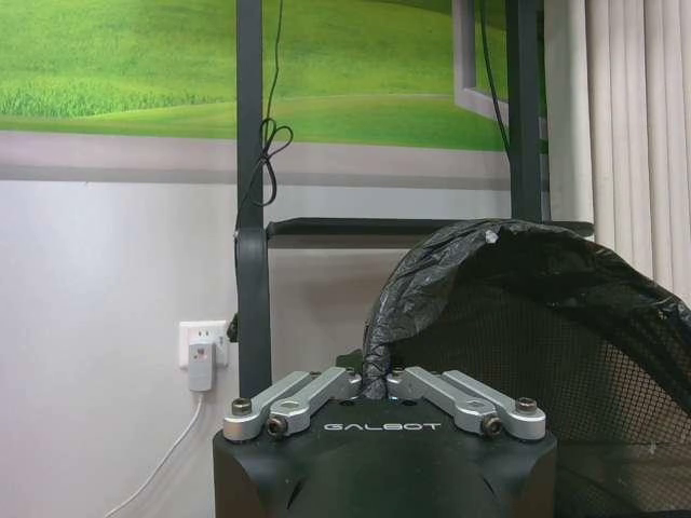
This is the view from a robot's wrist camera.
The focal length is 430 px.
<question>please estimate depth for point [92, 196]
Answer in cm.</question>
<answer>The camera is 75 cm from point [92, 196].</answer>
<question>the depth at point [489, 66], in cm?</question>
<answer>Roughly 88 cm.</answer>
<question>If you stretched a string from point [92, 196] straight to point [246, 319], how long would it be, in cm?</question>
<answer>Looks like 43 cm.</answer>
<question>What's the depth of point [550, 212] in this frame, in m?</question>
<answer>0.91 m, roughly.</answer>
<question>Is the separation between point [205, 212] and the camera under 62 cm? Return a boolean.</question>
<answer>false</answer>
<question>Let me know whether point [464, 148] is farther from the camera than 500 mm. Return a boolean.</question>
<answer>true</answer>
